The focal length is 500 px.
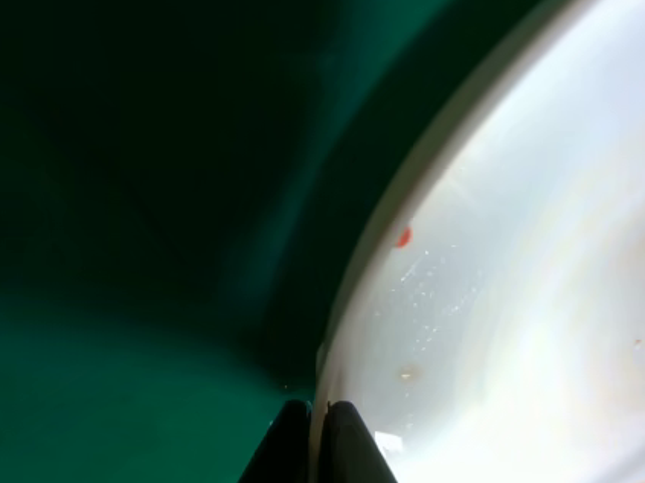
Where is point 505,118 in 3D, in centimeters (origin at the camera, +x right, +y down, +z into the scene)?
(3.2, -2.2, 8.7)

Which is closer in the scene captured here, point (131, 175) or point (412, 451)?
point (131, 175)

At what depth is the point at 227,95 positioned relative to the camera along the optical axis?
74 mm

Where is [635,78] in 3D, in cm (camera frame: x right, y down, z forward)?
(5.6, -2.9, 9.0)

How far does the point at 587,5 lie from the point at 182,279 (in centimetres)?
8.2

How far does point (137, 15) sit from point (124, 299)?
4.8 centimetres

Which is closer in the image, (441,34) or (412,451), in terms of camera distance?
(441,34)

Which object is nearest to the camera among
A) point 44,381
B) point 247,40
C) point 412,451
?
point 247,40

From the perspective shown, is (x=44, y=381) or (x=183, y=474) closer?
(x=44, y=381)

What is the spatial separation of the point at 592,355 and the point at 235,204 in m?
0.096

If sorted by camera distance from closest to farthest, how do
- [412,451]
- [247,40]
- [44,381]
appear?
1. [247,40]
2. [44,381]
3. [412,451]

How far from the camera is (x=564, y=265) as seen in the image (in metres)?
0.107

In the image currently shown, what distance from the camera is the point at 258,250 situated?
0.088 metres

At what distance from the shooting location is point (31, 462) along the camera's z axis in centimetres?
10.5

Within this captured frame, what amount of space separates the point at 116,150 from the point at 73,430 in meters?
0.064

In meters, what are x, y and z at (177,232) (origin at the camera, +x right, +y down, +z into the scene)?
(-0.025, -0.002, 0.084)

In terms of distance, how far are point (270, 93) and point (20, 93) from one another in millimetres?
35

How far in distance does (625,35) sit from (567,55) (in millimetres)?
11

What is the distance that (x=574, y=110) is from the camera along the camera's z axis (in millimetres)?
90

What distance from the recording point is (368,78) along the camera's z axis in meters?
0.078

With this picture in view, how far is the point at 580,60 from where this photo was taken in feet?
0.278

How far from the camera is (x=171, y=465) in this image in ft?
0.374

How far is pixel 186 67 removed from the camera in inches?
2.81
